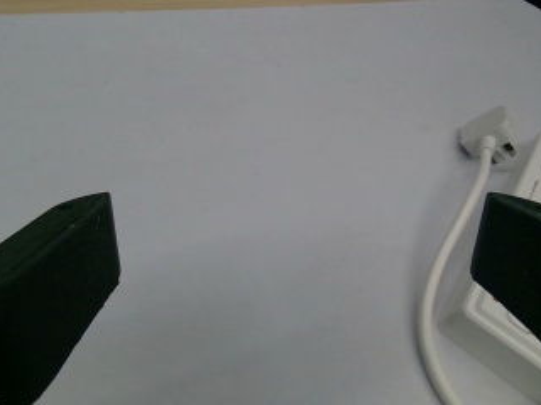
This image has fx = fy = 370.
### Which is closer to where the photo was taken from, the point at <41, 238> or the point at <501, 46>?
point at <41, 238>

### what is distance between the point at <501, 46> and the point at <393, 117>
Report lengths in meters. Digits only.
0.248

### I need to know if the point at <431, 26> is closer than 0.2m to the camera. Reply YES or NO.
NO

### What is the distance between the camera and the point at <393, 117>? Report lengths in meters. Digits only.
0.314

